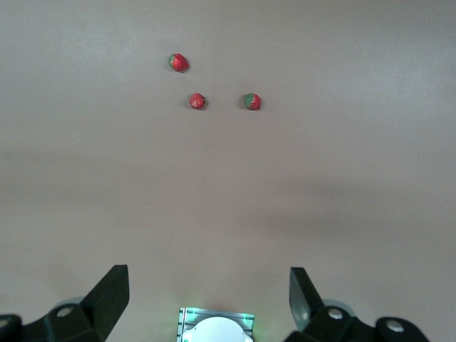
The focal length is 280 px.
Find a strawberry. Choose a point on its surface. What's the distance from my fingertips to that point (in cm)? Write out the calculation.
Where the fingertips would meet: at (211, 272), depth ≈ 16.4 cm
Strawberry: at (178, 62), depth ≈ 53.4 cm
Ahead = object depth - fingertip depth = 53.4 - 16.4 = 37.0 cm
Right of the fingertips ≈ -8.9 cm
Down from the fingertips ≈ -27.3 cm
Distance = √(ahead² + right² + down²) = √(37.0² + (-8.9)² + (-27.3)²) = 46.8 cm
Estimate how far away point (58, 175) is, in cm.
61.3
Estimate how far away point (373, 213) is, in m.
0.64
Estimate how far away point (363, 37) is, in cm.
54.4
